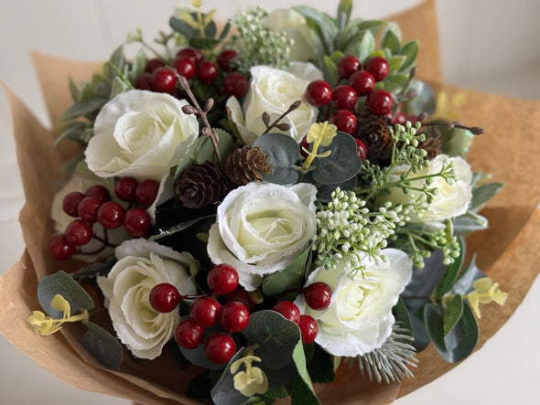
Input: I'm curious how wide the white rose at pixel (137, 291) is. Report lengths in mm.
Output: 65
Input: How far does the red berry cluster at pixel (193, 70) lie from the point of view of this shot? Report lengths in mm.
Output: 515
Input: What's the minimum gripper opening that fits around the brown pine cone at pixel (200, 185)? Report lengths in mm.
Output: 27
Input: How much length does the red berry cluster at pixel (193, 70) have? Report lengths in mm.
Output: 67
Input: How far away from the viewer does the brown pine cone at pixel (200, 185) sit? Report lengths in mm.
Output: 439
